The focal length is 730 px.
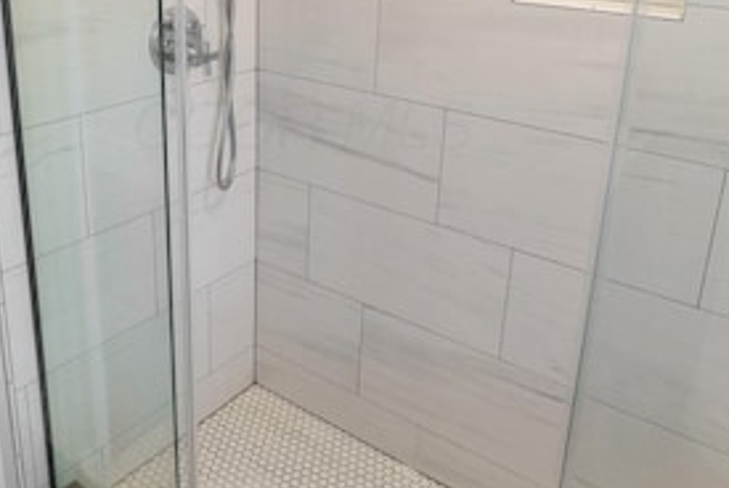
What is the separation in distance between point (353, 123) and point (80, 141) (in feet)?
2.31

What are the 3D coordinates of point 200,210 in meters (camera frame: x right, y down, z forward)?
(-0.46, -0.10, 2.00)

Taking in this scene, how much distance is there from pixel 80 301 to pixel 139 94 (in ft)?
1.66

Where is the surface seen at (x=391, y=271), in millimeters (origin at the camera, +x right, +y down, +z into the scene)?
(61, 61, 1992)

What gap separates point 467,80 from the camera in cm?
167

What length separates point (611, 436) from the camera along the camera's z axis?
1.77 meters

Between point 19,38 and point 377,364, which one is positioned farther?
point 377,364

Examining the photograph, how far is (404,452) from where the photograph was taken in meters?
2.19

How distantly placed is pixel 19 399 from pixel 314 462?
0.86m

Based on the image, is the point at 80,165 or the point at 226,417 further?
the point at 226,417

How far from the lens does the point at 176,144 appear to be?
4.55 ft

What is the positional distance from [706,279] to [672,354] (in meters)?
0.19

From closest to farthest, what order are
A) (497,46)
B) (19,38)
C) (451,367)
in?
1. (19,38)
2. (497,46)
3. (451,367)

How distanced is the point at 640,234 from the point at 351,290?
0.81m

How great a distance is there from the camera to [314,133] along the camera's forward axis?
6.44ft

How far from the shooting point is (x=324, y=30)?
71.7 inches

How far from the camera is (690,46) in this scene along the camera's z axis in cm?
140

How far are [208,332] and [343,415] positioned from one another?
47cm

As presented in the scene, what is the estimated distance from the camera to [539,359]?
1832 millimetres

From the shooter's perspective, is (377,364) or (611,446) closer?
(611,446)

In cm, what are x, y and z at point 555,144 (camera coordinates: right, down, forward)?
(41, -22, 161)

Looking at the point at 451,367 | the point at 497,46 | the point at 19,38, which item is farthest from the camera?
the point at 451,367

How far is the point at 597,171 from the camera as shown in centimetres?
160
